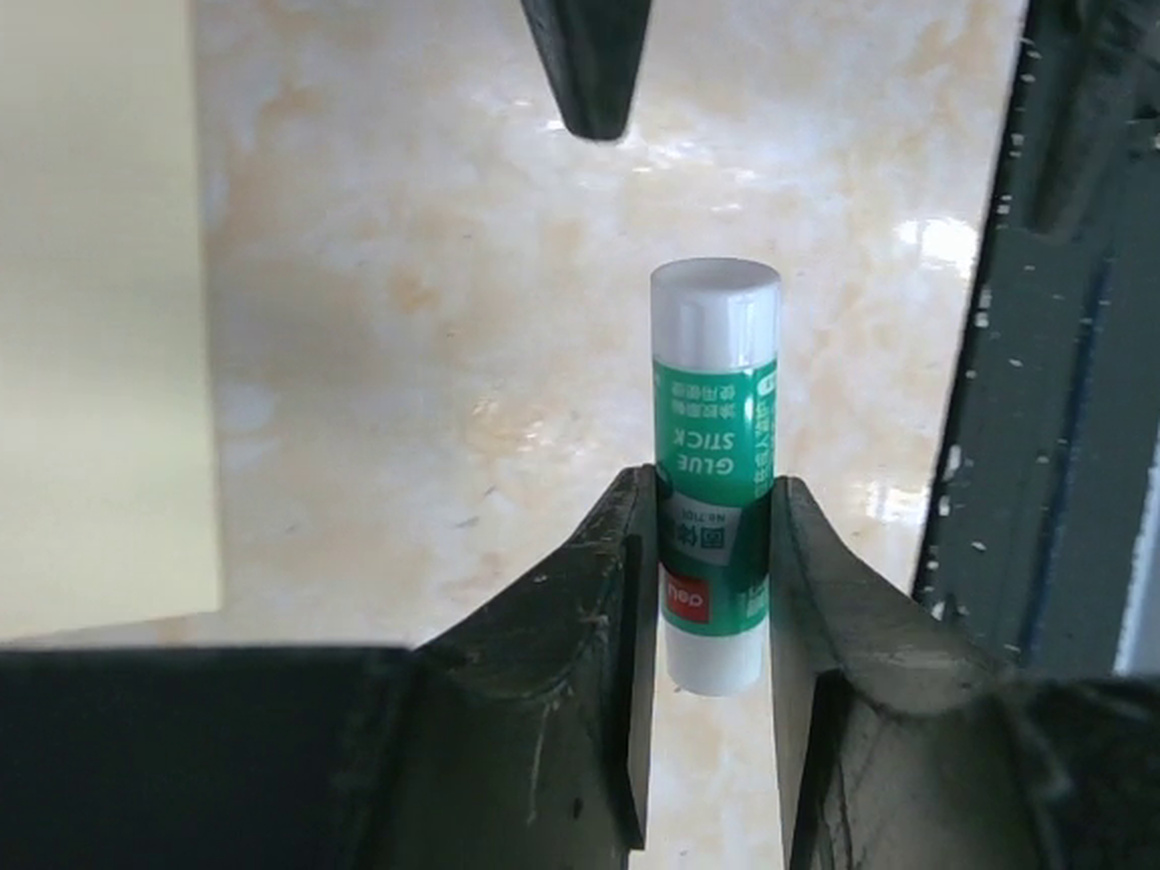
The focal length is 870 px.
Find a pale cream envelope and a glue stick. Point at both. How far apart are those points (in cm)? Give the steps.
Pale cream envelope: at (29, 476), depth ≈ 21.8 cm
Glue stick: at (711, 295), depth ≈ 12.2 cm
Offset in the image plane ≈ 17.6 cm
Depth offset = 21.8 - 12.2 = 9.6 cm
Straight-line distance = sqrt(offset in the image plane^2 + depth offset^2) = sqrt(17.6^2 + 9.6^2) = 20.0 cm
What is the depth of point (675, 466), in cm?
13.3
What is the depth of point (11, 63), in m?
0.210
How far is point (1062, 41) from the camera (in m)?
0.363
